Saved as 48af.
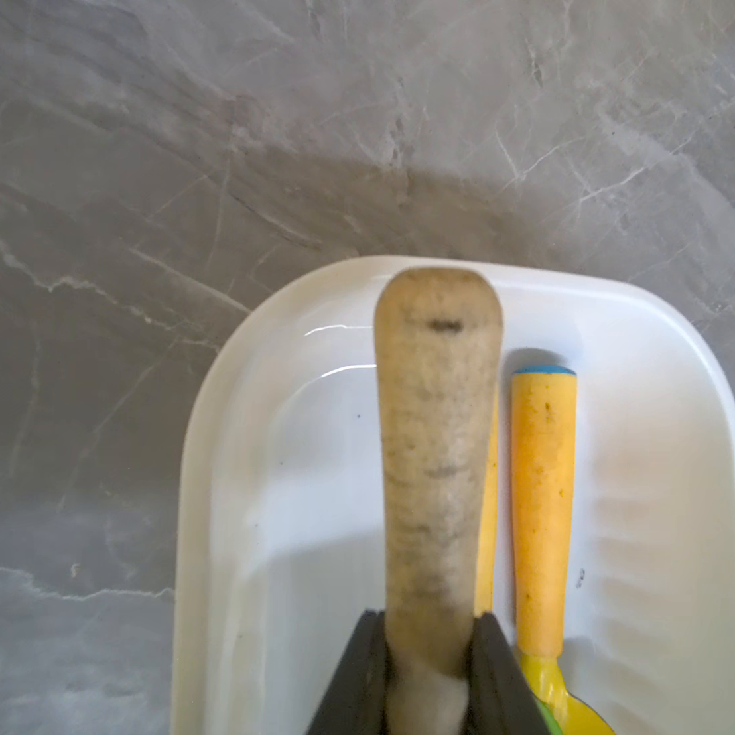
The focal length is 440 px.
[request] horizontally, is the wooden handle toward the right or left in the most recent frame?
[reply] right
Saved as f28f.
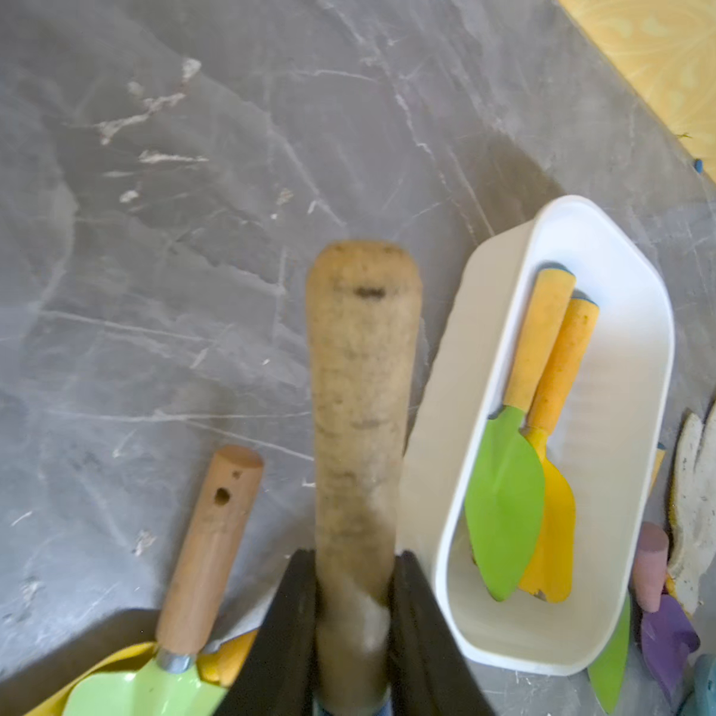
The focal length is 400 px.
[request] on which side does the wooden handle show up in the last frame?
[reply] left
